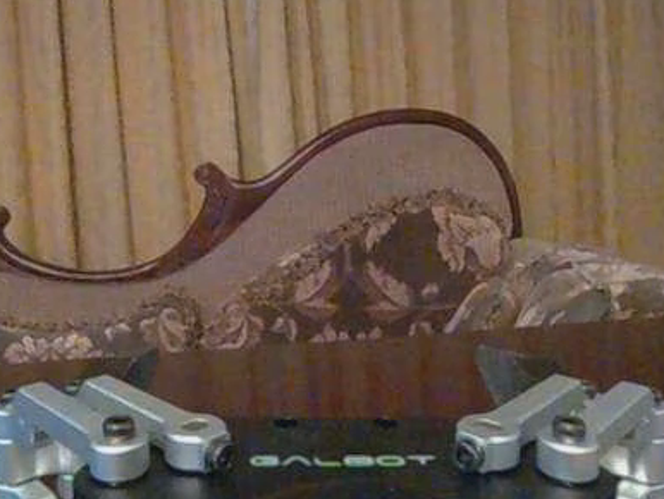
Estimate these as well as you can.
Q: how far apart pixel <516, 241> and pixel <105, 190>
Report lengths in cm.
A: 133.7 cm
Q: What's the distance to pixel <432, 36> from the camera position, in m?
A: 2.275 m
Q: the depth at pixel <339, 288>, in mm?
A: 1492 mm
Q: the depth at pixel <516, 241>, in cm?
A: 161.7 cm
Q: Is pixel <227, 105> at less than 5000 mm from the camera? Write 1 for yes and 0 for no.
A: 1
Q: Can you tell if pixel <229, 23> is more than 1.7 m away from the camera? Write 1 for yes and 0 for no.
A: 1
